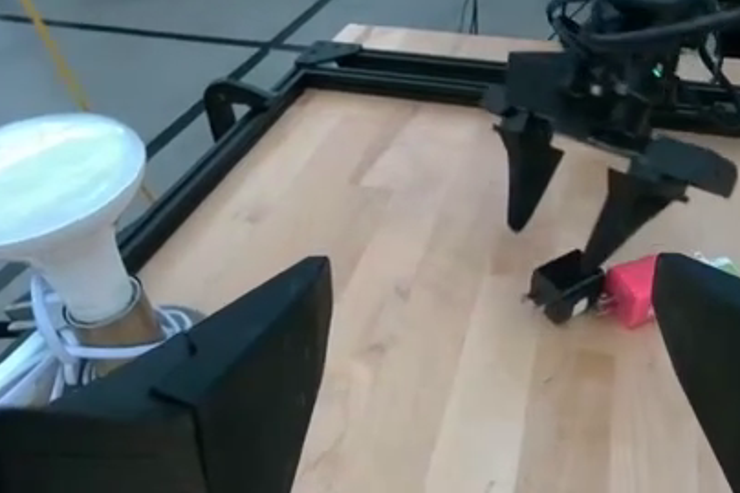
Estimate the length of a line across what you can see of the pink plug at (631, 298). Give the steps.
Actual span ≈ 4.3 cm
Opposite edges: (631, 261), (631, 327)
Apparent span = 327 − 261 = 66 px
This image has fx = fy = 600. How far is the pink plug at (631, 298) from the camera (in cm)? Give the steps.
Distance from the camera = focal length × actual span ÷ apparent span = 600 × 4.3 ÷ 66 = 39.1 cm
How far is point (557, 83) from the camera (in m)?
0.35
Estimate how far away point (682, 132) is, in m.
0.58
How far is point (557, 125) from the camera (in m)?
0.38
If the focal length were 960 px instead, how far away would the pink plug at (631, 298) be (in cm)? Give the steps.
Distance from the camera = focal length × actual span ÷ apparent span = 960 × 4.3 ÷ 66 = 62.5 cm
